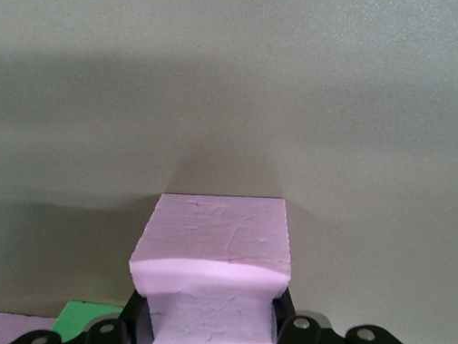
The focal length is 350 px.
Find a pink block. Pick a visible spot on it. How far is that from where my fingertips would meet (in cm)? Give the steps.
Where the fingertips would meet: at (213, 292), depth ≈ 16.4 cm
Pink block: at (210, 260), depth ≈ 12.6 cm
Forward = object depth − fingertip depth = 12.6 − 16.4 = -3.8 cm
Right of the fingertips ≈ 0.2 cm
Down from the fingertips ≈ -2.5 cm
Straight-line distance = √(forward² + right² + down²) = √((-3.8)² + 0.2² + (-2.5)²) = 4.6 cm
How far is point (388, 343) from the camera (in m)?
0.102
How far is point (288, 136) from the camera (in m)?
0.171
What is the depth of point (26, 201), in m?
0.186
